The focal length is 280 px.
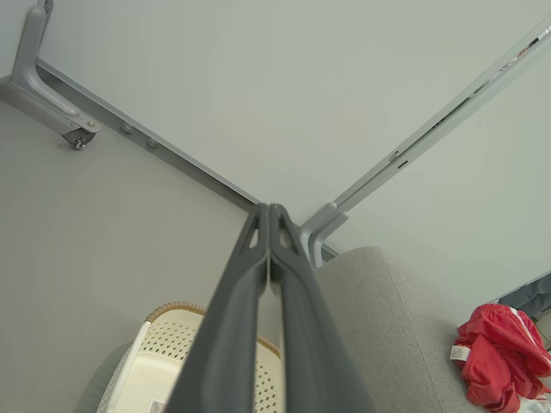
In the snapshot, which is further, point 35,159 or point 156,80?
point 156,80

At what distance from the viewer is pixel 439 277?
1.24 meters

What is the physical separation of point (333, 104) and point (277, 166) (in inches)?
9.58

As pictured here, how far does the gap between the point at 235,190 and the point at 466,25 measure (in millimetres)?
755

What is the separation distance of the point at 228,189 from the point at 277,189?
19.7 cm

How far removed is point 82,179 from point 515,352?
0.92 meters

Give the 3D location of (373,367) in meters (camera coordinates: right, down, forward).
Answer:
(0.176, 0.290, 0.516)

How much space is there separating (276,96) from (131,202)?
0.47m

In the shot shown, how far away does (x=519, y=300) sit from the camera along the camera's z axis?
6.284 ft

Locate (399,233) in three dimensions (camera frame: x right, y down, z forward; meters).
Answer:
(0.467, 0.100, 1.080)

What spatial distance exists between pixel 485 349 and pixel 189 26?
0.88 metres

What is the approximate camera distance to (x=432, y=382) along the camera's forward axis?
46.6 centimetres

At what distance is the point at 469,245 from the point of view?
1.13 meters

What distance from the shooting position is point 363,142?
2.786 feet

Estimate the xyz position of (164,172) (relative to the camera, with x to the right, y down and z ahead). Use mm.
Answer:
(-342, -105, 851)

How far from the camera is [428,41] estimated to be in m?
0.68

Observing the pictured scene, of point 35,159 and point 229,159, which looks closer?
point 35,159

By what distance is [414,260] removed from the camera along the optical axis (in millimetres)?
1166

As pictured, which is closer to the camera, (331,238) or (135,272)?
(135,272)

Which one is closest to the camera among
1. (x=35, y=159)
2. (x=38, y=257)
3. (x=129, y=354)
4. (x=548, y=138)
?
(x=129, y=354)

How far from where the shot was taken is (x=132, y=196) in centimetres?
70.9

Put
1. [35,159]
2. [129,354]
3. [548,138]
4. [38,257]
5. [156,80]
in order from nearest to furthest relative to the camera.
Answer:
[129,354] < [38,257] < [35,159] < [156,80] < [548,138]

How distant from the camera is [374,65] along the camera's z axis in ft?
2.34
